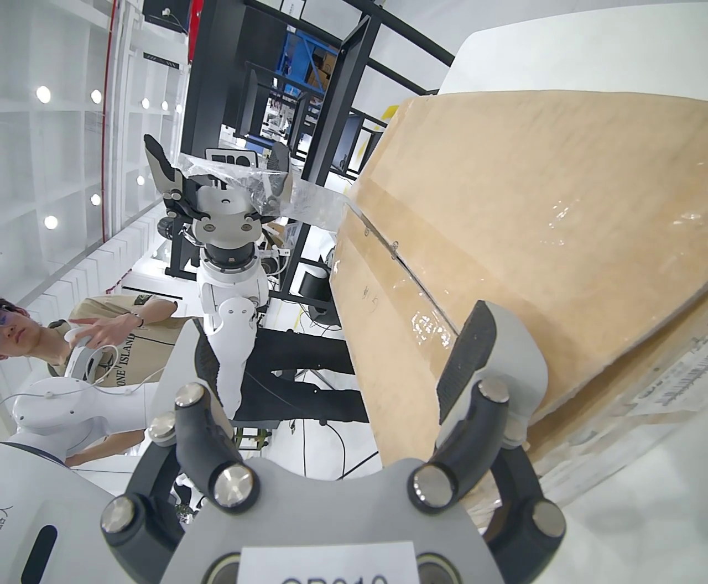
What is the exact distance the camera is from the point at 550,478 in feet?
0.407

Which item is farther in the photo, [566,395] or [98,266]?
[98,266]

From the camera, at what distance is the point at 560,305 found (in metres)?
0.097

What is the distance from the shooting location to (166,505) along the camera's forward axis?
6.5 centimetres

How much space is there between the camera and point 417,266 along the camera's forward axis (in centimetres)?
18.0

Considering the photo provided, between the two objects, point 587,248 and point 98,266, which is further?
point 98,266

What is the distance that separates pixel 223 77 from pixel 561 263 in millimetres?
916

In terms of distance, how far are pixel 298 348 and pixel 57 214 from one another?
526.7 cm

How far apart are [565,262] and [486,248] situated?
0.124 feet

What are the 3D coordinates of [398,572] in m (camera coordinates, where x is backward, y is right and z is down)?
(-0.044, 0.009, 0.048)

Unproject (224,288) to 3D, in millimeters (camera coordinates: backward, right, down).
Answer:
(-385, -173, -5)

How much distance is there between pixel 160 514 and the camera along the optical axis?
2.43 inches

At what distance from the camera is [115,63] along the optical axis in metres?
3.597

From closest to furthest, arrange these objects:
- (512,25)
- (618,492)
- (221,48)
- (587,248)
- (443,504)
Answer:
(443,504), (587,248), (618,492), (512,25), (221,48)

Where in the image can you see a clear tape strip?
[302, 200]

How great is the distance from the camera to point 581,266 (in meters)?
0.091

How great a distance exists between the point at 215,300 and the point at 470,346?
387mm

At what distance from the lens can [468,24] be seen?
142.2 centimetres
